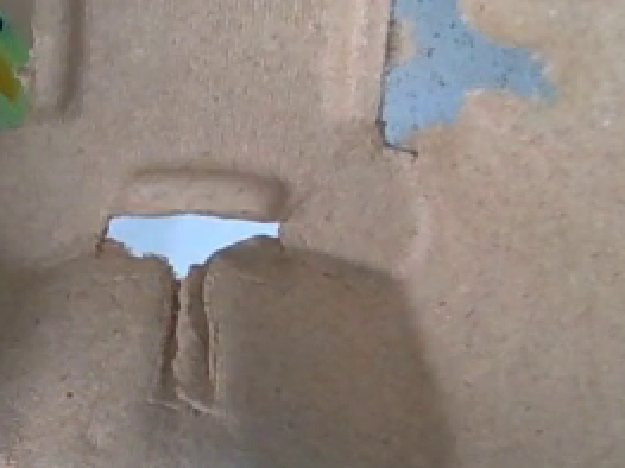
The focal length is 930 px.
Tell me the distance from the viewpoint to the carrier at (186, 100). Use mm.
Answer: Roughly 111 mm.
Camera distance of the spot at pixel (431, 143) (mm)?
Answer: Maybe 111 mm.
From this vantage point, how far off is the spot at pixel (345, 348) (mm)?
Answer: Roughly 101 mm from the viewpoint.
Is the spot at pixel (146, 162) out past 77 mm from the camera? Yes or no?
Answer: Yes
What's the depth to the spot at pixel (459, 184) (mm)?
Answer: Estimated at 106 mm.
distance camera the spot at pixel (466, 143)
Use mm.
Answer: About 105 mm.
How far into the scene is the spot at pixel (34, 376), counting from the camera (mm)?
Answer: Estimated at 91 mm.
Estimate the real-world distance between the carrier at (186, 100) and the spot at pixel (146, 162). Use mm.
Answer: My estimate is 9 mm.
